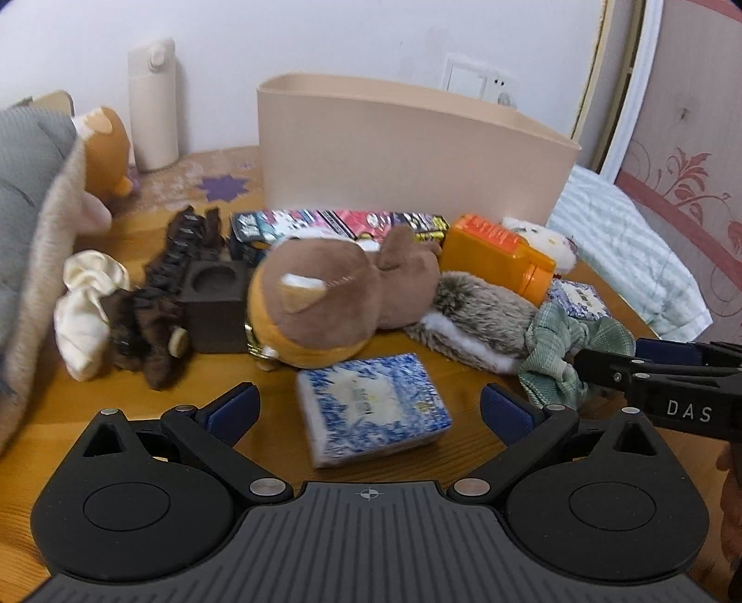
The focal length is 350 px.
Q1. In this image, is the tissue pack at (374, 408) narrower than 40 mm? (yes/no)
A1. no

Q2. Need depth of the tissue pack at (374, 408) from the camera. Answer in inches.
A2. I'd estimate 6.2 in.

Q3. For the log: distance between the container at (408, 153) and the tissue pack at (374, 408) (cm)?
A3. It comes to 18.2 cm.

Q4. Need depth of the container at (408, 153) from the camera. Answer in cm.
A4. 23.9 cm.

